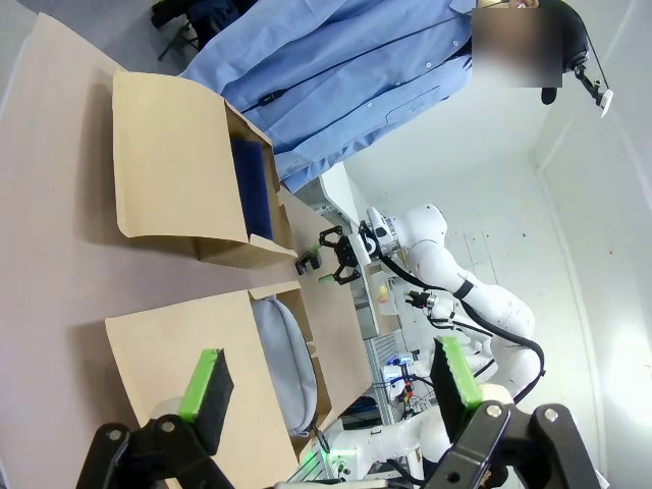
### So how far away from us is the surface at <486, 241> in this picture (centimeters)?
345.1 cm

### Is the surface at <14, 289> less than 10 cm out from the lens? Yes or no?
no

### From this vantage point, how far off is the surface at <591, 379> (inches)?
110.2 in

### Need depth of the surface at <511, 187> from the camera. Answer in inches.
138.3 in

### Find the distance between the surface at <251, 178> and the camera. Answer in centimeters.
58.1 cm

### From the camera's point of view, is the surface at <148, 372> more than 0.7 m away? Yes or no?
no

